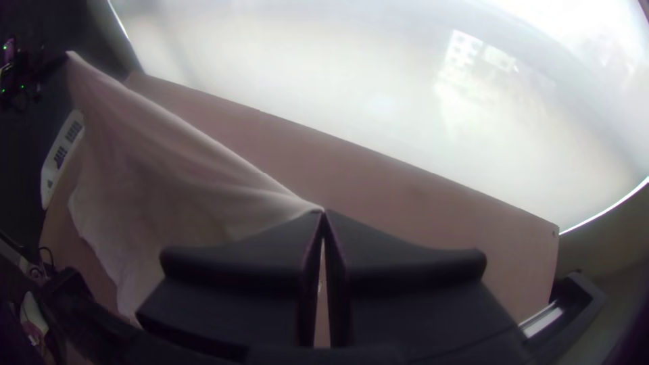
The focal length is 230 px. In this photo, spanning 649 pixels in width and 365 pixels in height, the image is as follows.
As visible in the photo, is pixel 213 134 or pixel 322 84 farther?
pixel 322 84

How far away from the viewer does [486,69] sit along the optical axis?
264 mm

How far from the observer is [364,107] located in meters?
0.438

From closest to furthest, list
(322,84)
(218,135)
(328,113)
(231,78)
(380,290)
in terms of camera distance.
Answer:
1. (380,290)
2. (218,135)
3. (322,84)
4. (328,113)
5. (231,78)

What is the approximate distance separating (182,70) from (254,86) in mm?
329

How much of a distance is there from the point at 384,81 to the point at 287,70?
0.199 m

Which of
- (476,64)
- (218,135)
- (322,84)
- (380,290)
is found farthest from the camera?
(322,84)

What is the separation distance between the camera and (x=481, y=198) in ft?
0.951

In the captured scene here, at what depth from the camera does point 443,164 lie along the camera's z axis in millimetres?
440

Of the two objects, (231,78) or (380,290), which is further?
(231,78)

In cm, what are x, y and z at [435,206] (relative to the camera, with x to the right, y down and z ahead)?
(15.4, 7.2, 29.3)

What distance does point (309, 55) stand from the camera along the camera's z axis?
402mm

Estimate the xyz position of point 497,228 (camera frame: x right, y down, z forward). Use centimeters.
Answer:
(25.7, 11.0, 26.3)

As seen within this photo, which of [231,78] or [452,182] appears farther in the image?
[231,78]

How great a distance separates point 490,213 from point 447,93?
7.99 inches

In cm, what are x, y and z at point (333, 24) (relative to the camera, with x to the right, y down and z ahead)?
(1.4, -21.0, 33.2)

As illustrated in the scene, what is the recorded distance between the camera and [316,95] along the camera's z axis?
18.32 inches

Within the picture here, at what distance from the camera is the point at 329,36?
1.162ft

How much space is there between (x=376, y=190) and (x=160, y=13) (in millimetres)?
729

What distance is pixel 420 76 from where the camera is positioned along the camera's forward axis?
336mm

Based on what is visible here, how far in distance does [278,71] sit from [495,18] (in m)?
0.415

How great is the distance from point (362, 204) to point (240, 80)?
43.4 cm

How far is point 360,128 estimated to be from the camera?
48.0 centimetres
